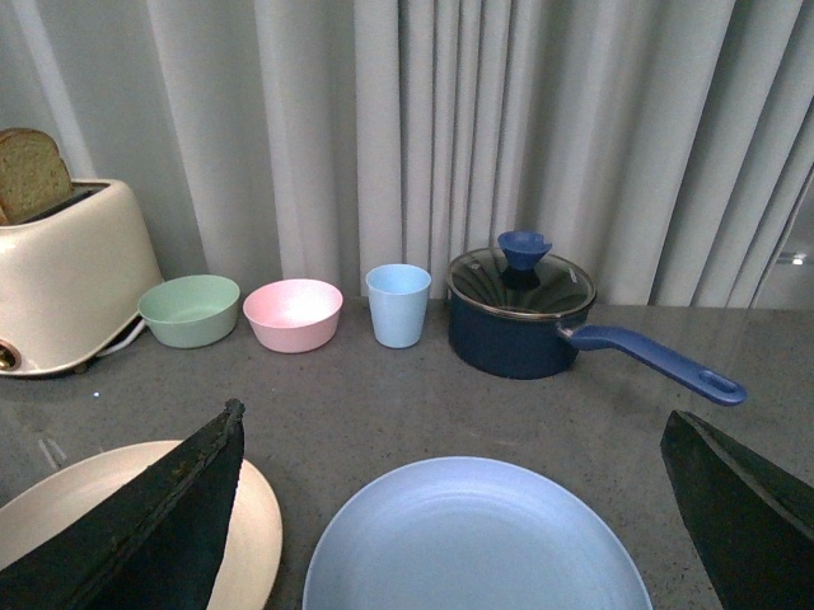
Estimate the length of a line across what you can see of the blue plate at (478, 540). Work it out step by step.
True size ~ 20.8 cm
Opposite edges: (323, 533), (613, 533)
Size in pixels = 613 - 323 = 290 px
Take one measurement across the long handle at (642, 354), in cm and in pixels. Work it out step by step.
True size ~ 16.6 cm
Opposite edges: (574, 328), (747, 395)
Size in pixels = sqrt((747 - 574)**2 + (395 - 328)**2) = 186 px
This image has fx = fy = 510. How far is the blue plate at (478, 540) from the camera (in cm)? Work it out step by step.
Distance = focal length * true size / size in pixels = 510 * 20.8 / 290 = 36.6 cm
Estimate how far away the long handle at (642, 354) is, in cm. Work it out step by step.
Distance = focal length * true size / size in pixels = 510 * 16.6 / 186 = 45.5 cm
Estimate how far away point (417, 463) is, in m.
0.41
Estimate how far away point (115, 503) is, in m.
0.07
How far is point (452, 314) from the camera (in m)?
0.59
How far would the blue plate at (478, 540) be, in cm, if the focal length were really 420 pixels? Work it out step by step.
Distance = focal length * true size / size in pixels = 420 * 20.8 / 290 = 30.1 cm
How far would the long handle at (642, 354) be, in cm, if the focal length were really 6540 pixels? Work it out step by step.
Distance = focal length * true size / size in pixels = 6540 * 16.6 / 186 = 583.7 cm
